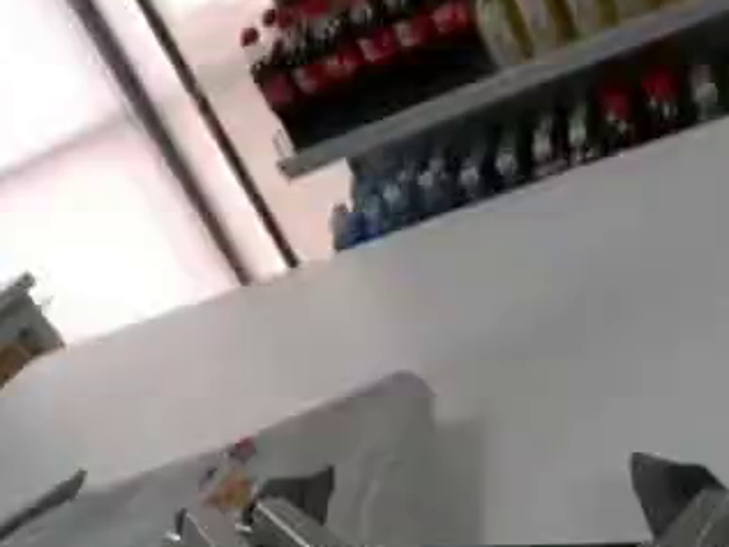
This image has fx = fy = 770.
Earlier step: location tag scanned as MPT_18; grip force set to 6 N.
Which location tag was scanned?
The scanned location tag was MPT_18.
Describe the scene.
A tilted, blurry view shows a plain whitish surface with a grey, crumpled-looking item near the bottom and dark gripper tips at the lower edge. Behind it, rows of bottles stand on shelves at the upper right, and bright panels are at the upper left.
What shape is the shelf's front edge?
Long and straight
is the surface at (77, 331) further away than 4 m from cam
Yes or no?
no
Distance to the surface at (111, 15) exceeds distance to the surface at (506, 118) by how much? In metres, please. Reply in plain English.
0.6 m farther.
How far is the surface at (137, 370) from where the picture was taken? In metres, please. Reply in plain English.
Roughly 0.7 m from the viewpoint.
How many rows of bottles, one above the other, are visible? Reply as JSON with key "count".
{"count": 2}
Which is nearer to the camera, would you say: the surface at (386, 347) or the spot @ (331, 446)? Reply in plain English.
The spot @ (331, 446) is the nearer one.
